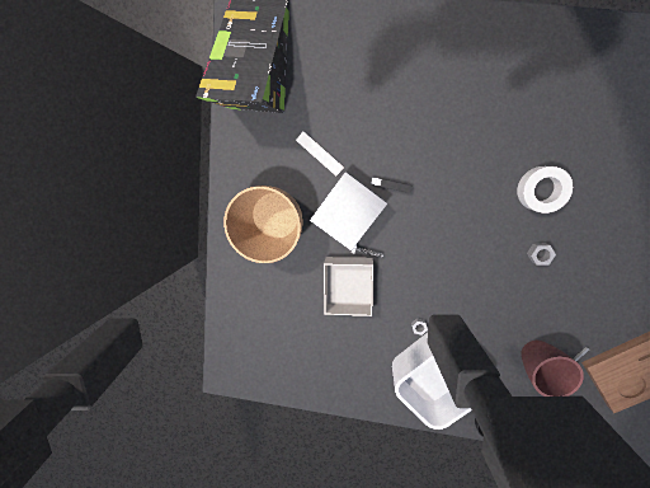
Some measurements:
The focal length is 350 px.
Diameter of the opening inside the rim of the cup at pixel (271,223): 8.8 cm
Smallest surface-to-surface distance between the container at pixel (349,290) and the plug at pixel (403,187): 9.8 cm
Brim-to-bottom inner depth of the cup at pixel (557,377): 5.3 cm
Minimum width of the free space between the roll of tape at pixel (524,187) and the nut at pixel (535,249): 4.4 cm
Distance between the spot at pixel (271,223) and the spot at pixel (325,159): 11.4 cm
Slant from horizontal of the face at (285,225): 1 degree
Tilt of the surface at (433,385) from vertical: 90 degrees
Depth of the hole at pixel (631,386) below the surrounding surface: 0.4 cm
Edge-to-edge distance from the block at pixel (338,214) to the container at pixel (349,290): 1.9 cm
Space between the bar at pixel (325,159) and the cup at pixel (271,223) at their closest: 5.9 cm
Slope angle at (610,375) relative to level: 0 degrees
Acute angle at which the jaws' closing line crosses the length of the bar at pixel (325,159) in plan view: 42 degrees
